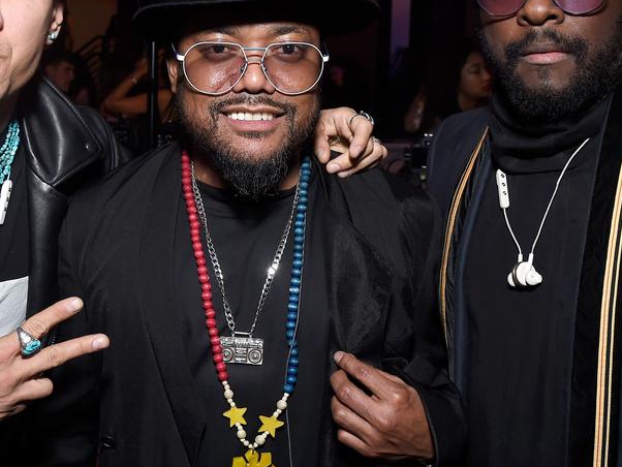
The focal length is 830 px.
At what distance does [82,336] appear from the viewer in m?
1.90

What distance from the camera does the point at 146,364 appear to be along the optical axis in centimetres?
194

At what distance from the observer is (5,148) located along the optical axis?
209 centimetres

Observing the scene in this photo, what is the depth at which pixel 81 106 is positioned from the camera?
95.3 inches

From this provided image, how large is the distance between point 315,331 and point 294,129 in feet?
1.64

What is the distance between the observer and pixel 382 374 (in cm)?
185

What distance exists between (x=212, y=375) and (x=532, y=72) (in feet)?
3.51

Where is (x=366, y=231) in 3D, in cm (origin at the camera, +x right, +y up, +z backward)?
(13, 0, -206)

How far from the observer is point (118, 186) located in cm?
213

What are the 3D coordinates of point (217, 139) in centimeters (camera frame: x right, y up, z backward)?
(-23, 23, -204)

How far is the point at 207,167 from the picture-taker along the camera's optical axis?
2.19 meters

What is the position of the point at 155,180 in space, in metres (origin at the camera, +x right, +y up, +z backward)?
(-0.41, 0.14, -2.15)

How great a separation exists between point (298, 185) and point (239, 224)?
7.4 inches

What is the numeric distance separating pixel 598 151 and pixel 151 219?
109 centimetres

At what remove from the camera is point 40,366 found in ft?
5.58

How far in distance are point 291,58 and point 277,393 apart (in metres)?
0.82

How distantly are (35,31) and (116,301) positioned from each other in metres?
0.68

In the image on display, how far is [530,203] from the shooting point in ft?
6.97
